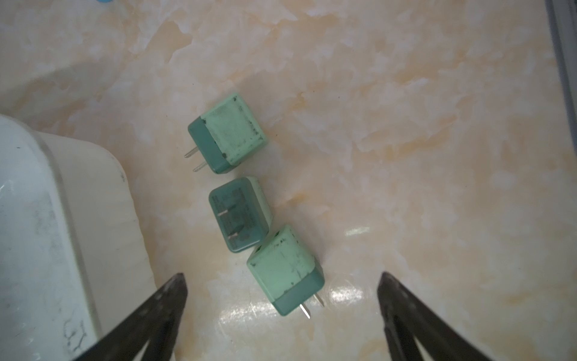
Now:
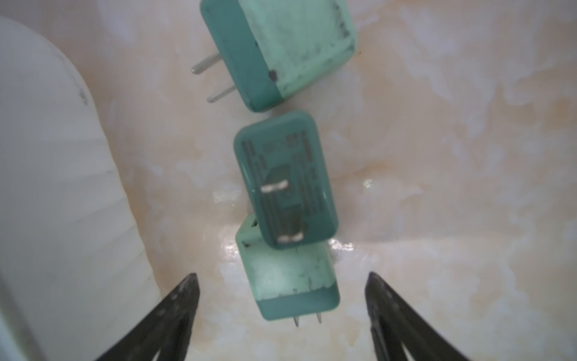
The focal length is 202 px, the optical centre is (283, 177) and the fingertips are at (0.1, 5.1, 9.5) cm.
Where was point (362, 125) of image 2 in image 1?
[285, 173]
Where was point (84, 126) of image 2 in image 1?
[122, 194]
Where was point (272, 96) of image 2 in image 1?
[226, 165]
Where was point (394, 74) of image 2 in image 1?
[297, 143]
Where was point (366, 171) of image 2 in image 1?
[294, 200]
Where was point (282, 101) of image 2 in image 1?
[234, 166]
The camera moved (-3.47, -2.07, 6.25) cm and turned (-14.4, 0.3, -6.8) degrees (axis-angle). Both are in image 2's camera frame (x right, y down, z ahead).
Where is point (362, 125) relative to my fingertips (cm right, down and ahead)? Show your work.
Same point in image 1: (285, 173)
Lens distortion: small
Without the rotation = (285, 173) rotated by (14.4, -0.3, 6.8) degrees = (288, 121)
Shift in x = 288 - 362 = -74 px
Pixels from centre = 288 - 283 = 5 px
Depth = (focal length × move right - pixels from centre × move ahead) / shift = (202 × (-3.47) - 5 × 6.25) / (-74) = (-700.94 - 31.25) / (-74) = -732.19 / (-74) = 9.9 cm
Right of the camera = (x - centre x) × depth / focal length = (362 - 283) × 9.9 / 202 = 3.9 cm
Down from the camera = (y - centre y) × depth / focal length = (125 - 177) × 9.9 / 202 = -2.5 cm
Offset = (right, down, depth) - fingertips = (3.9, -2.5, 9.9) - (0.1, 5.1, 9.5) = (3.8, -7.6, 0.4) cm
Between the fingers? no
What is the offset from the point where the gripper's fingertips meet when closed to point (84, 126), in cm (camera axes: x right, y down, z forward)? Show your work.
Same point in image 1: (122, 194)
Lens distortion: small
Without the rotation = (122, 194) rotated by (14.4, -0.3, 6.8) degrees = (119, 123)
Shift in x = 119 - 84 = 35 px
Pixels from centre = 119 - 283 = -164 px
Depth = (focal length × move right - pixels from centre × move ahead) / shift = (202 × (-3.47) - (-164) × 6.25) / 35 = (-700.94 - (-1025)) / 35 = 324.06 / 35 = 9.3 cm
Right of the camera ≈ -9.2 cm
Down from the camera ≈ -2.1 cm
Offset = (right, down, depth) - fingertips = (-9.2, -2.1, 9.3) - (0.1, 5.1, 9.5) = (-9.3, -7.2, -0.2) cm
Between the fingers? no
